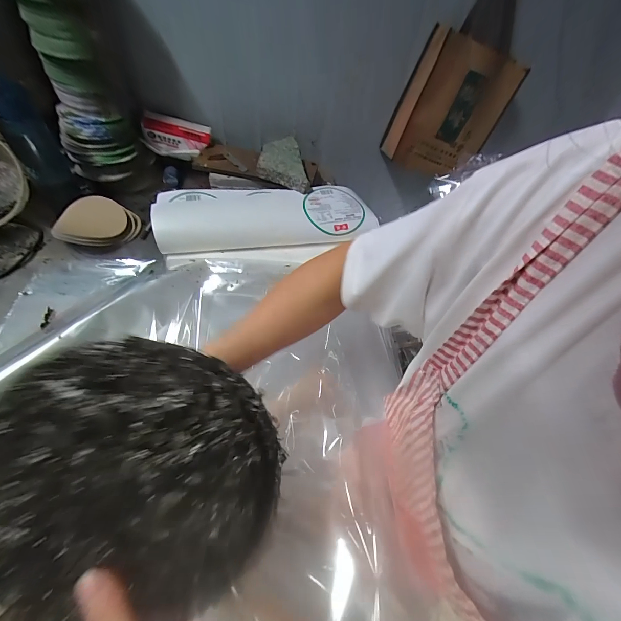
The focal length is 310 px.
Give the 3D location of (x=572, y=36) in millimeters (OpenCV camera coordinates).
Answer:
(650, -681, 773)

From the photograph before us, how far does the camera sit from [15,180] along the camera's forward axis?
68.2 cm

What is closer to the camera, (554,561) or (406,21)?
(554,561)

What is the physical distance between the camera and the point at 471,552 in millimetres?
217

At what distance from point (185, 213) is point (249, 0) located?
391mm

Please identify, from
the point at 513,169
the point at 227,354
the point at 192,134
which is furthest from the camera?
the point at 192,134

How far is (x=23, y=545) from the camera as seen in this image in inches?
8.35

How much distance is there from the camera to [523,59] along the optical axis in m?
0.770

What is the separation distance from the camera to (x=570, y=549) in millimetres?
166

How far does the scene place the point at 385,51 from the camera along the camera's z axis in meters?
0.642

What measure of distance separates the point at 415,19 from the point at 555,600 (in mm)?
860

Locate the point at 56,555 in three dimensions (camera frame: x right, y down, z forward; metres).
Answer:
(-0.176, 0.169, 0.215)

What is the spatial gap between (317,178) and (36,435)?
845mm

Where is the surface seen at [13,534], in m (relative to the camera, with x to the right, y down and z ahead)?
(-0.202, 0.152, 0.211)

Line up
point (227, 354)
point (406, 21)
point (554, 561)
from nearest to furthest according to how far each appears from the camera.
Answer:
1. point (554, 561)
2. point (227, 354)
3. point (406, 21)

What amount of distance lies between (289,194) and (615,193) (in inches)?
26.06

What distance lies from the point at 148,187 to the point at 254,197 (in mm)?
303

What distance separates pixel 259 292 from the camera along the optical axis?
0.613 meters

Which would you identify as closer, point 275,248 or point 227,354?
point 227,354

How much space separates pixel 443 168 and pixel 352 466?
865 millimetres

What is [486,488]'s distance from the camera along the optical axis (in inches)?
8.16

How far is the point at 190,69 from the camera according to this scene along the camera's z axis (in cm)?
69.5

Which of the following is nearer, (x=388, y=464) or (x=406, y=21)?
(x=388, y=464)
